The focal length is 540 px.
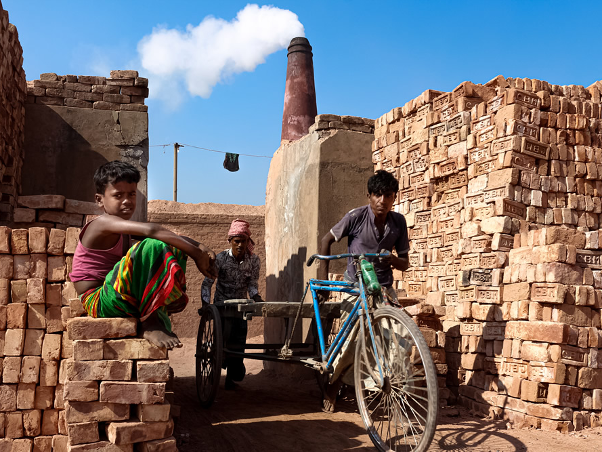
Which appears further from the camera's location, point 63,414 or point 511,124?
point 511,124

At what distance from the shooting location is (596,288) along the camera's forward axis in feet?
16.0

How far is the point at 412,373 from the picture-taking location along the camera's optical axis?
335 cm

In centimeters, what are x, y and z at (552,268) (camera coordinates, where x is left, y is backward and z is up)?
(-214, -468, -36)

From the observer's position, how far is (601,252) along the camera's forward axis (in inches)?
205

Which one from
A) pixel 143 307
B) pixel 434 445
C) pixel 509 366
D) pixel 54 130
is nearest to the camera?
pixel 143 307

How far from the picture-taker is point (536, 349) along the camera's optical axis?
4665mm

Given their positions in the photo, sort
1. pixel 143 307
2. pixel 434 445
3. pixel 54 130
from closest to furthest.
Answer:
1. pixel 143 307
2. pixel 434 445
3. pixel 54 130

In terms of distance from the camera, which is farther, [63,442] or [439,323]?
[439,323]

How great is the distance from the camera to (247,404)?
593 centimetres

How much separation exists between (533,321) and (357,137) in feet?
13.1

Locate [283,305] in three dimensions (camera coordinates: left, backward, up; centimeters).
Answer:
(17, -516, -76)

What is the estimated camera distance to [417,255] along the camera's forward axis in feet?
21.9

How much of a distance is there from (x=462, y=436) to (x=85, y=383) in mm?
2830

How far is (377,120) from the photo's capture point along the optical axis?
7669 millimetres

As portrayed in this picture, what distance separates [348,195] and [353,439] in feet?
13.5

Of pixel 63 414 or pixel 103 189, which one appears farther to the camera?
pixel 63 414

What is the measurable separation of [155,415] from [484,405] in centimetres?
324

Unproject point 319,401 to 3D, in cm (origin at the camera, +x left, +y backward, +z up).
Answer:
(-20, -598, -194)

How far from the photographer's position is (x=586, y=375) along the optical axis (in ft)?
15.2

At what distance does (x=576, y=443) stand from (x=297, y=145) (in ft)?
18.8

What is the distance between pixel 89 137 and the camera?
298 inches

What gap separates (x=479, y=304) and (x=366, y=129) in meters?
3.60
